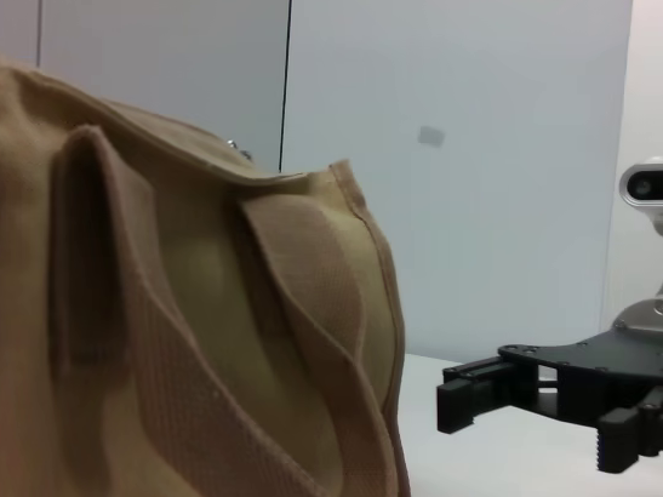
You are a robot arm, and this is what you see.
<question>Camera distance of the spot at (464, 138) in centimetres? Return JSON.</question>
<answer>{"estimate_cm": 86.1}</answer>
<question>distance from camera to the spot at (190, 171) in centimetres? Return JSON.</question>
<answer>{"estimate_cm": 26.3}</answer>
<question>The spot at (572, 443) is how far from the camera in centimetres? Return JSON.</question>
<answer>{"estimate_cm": 61.0}</answer>
